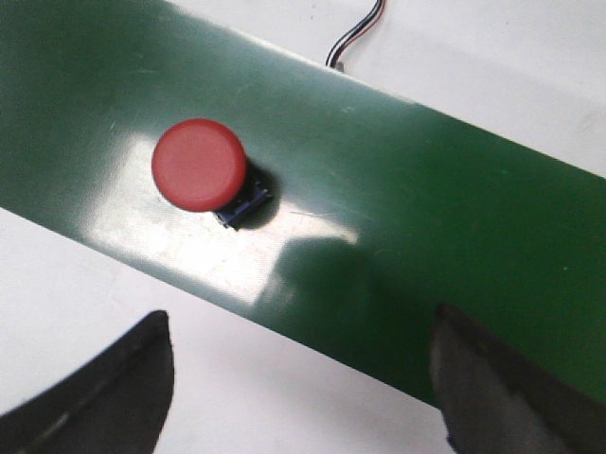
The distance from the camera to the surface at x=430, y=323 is 0.25 metres.
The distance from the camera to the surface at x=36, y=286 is 0.33 metres.
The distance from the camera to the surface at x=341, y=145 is 0.26 metres.
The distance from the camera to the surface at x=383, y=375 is 0.25 metres.
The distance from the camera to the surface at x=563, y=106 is 0.32 metres.
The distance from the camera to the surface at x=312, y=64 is 0.26 metres.
